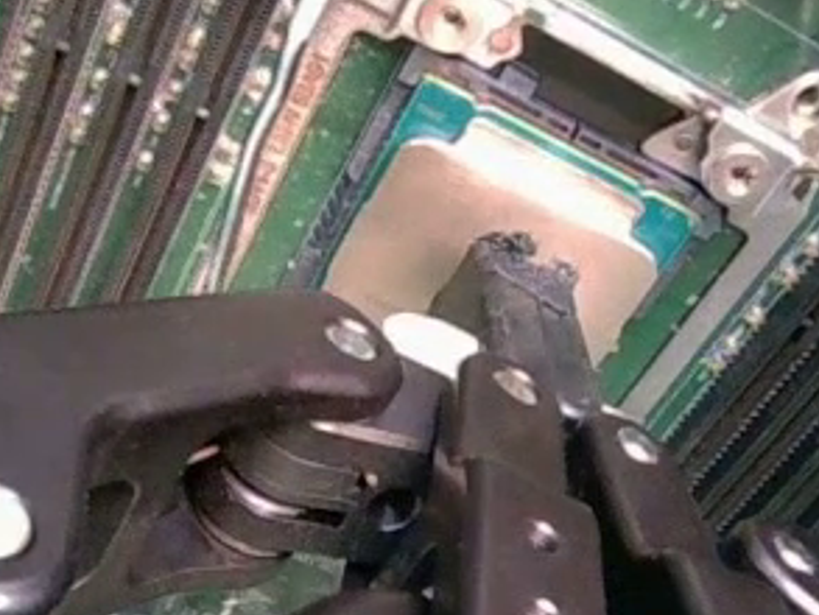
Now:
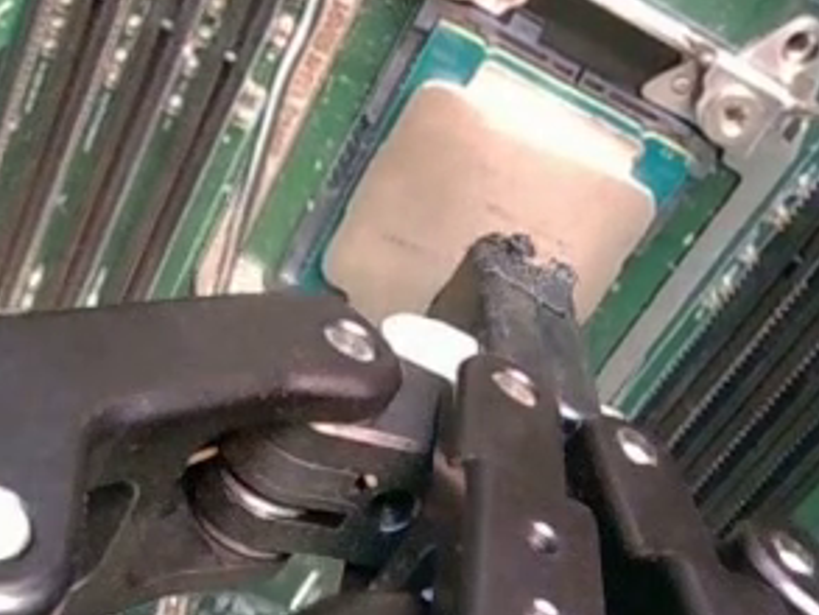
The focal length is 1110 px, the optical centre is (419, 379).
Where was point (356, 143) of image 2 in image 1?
[338, 202]
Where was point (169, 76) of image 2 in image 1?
[137, 132]
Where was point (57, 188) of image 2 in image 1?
[21, 247]
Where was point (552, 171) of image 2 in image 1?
[546, 233]
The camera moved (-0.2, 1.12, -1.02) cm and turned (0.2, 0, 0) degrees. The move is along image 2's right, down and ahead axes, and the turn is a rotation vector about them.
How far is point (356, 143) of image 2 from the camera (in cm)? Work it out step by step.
Same point in image 1: (338, 202)
Lens distortion: small
Corrected for the turn = (338, 202) rotated by (-0.2, 0, 0) degrees = (338, 206)
Parallax in y = 206 - 143 = 63 px
Pixels from centre = 206 - 379 = -173 px
Depth = (focal length · move down - pixels from centre · move ahead) / parallax = (1110 · 1.12 - (-173) · (-1.02)) / 63 = (1243.2 - 176.46) / 63 = 1066.74 / 63 = 16.9 cm
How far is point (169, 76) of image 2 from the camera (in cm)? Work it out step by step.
Same point in image 1: (137, 132)
Lens distortion: small
Corrected for the turn = (137, 132) rotated by (-0.2, 0, 0) degrees = (137, 136)
Parallax in y = 136 - 76 = 60 px
Pixels from centre = 136 - 379 = -243 px
Depth = (focal length · move down - pixels from centre · move ahead) / parallax = (1110 · 1.12 - (-243) · (-1.02)) / 60 = (1243.2 - 247.86) / 60 = 995.34 / 60 = 16.6 cm
